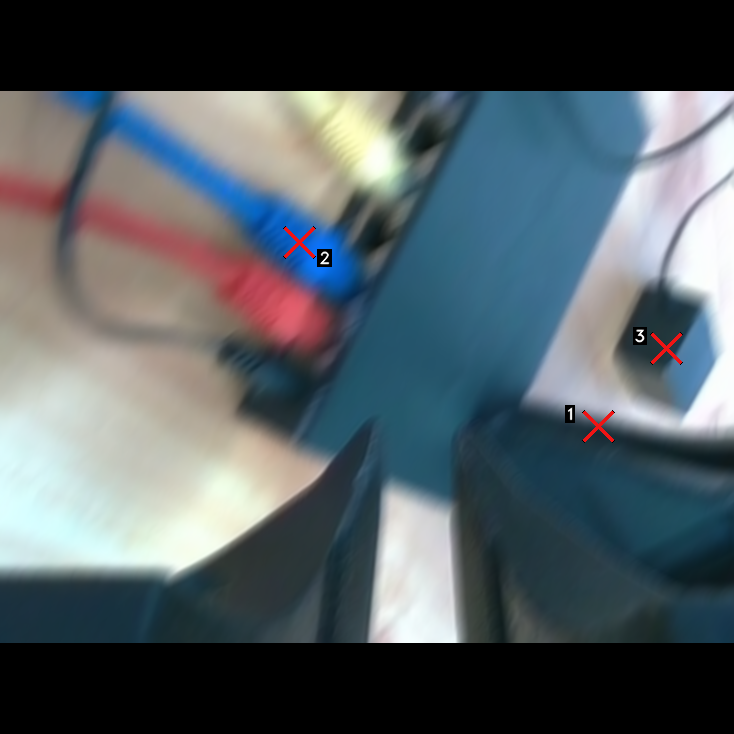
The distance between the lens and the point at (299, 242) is 17.0 cm.
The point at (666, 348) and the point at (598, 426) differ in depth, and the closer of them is the point at (598, 426).
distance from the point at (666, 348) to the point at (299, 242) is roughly 25.4 cm
